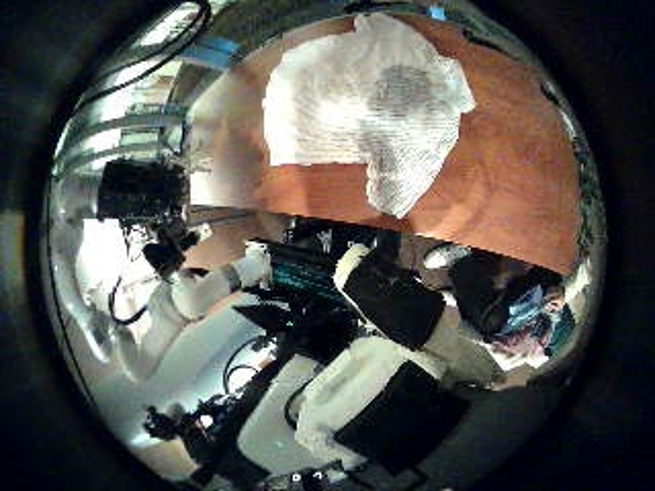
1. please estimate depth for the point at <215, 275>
39.8 centimetres
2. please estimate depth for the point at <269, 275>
54.7 centimetres
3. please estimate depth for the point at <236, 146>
41.2 centimetres
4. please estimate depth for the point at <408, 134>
21.4 centimetres
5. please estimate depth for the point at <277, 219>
136.4 centimetres
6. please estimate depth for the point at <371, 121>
23.2 centimetres
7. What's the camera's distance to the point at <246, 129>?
37.6 centimetres
